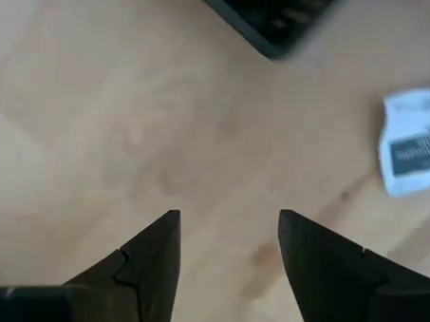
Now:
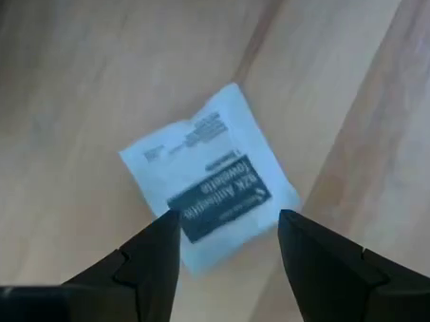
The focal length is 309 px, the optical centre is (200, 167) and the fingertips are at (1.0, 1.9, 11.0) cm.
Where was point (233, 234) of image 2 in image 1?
[427, 179]
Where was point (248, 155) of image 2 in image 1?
out of view
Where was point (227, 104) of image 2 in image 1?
out of view
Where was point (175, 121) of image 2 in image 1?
[424, 87]
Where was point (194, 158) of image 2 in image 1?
[422, 118]
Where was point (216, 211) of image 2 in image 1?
[423, 158]
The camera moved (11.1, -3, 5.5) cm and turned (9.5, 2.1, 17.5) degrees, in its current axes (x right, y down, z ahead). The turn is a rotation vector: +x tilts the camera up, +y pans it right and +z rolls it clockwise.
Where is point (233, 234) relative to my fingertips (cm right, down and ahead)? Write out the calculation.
Same point in image 1: (427, 179)
Lens distortion: small
Corrected for the turn = (427, 179) rotated by (-9.5, -2.1, -17.5) degrees = (411, 163)
Shift in x = 411 - 233 = 178 px
Pixels from centre = 411 - 200 = 211 px
Depth = (focal length * move right - pixels from centre * move ahead) / shift = (309 * 11.1 - 211 * 5.5) / 178 = (3429.9 - 1160.5) / 178 = 2269.4 / 178 = 12.7 cm
Right of the camera = (x - centre x) * depth / focal length = (233 - 200) * 12.7 / 309 = 1.4 cm
Down from the camera = (y - centre y) * depth / focal length = (234 - 167) * 12.7 / 309 = 2.8 cm
From the fingertips = (right, down, depth) - fingertips = (1.4, 2.8, 12.7) - (1.0, 1.9, 11.0) = (0.4, 0.9, 1.7) cm
Is that point where the fingertips would close? maybe
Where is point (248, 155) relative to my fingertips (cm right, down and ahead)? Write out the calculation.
Same point in image 1: out of view, so can't triangulate
Depth ~ 12.4 cm
Right of the camera = (x - centre x) * depth / focal length = (248 - 200) * 12.4 / 309 = 1.9 cm
Down from the camera = (y - centre y) * depth / focal length = (155 - 167) * 12.4 / 309 = -0.5 cm
From the fingertips = (right, down, depth) - fingertips = (1.9, -0.5, 12.4) - (1.0, 1.9, 11.0) = (0.9, -2.4, 1.4) cm
Is that point where the fingertips would close? no
